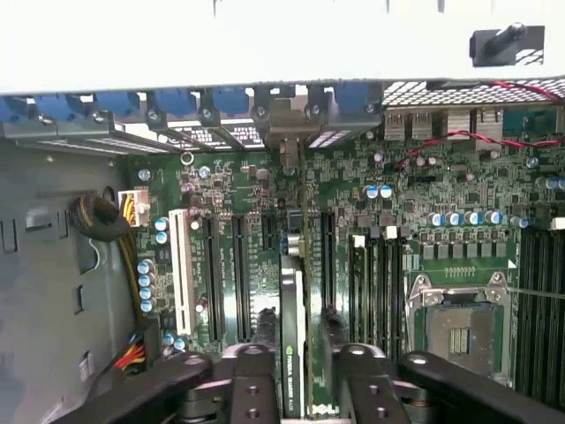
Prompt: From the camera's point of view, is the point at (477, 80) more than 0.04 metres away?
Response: Yes

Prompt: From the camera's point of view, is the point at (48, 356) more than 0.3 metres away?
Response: No

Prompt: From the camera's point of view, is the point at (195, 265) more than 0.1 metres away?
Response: Yes

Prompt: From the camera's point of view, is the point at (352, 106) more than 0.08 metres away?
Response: Yes

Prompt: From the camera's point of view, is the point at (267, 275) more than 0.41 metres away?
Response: No

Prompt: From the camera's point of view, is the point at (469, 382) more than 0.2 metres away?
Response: No

